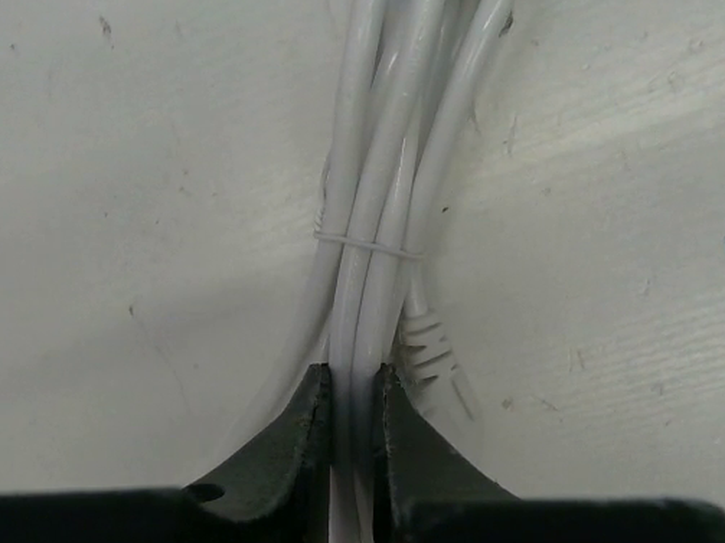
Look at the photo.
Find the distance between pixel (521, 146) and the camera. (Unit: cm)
Close to 16.0 centimeters.
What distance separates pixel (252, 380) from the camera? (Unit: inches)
Estimated at 7.1 inches.
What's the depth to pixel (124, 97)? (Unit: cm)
Looks like 18.1 centimeters.
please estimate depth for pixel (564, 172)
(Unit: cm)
Maybe 15.9 centimeters.
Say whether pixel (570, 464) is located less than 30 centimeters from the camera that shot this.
Yep.
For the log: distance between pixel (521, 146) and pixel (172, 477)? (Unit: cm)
Somewhere around 15.5 centimeters.
